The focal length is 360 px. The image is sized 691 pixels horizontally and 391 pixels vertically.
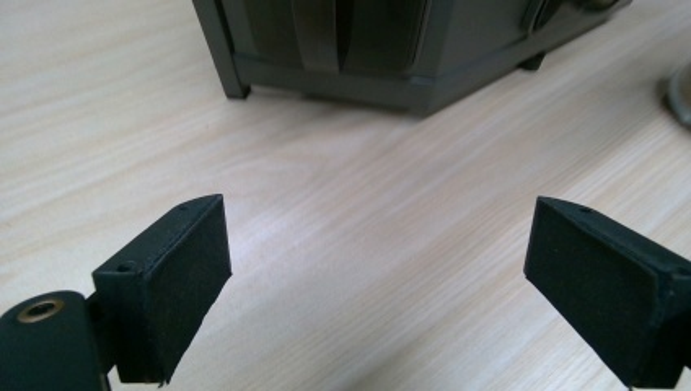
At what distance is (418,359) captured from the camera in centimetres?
16.5

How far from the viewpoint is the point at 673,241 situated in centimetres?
20.0

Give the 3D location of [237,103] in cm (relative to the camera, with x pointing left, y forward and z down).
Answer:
(8.3, 27.0, -7.1)

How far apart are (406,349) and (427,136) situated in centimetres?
14.6

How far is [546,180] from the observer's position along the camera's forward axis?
229mm

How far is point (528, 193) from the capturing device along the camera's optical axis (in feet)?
0.733

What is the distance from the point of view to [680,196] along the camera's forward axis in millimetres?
220

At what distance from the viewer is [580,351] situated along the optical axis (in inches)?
6.50

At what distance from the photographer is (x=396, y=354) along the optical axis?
16.7cm

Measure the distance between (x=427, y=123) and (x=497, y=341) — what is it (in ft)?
0.505

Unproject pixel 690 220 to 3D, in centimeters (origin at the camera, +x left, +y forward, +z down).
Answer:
(-20.4, 20.8, 1.5)

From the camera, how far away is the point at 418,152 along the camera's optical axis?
0.243 metres

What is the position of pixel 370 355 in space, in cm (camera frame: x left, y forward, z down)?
(-1.2, 16.6, 7.5)

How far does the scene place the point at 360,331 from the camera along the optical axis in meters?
0.173
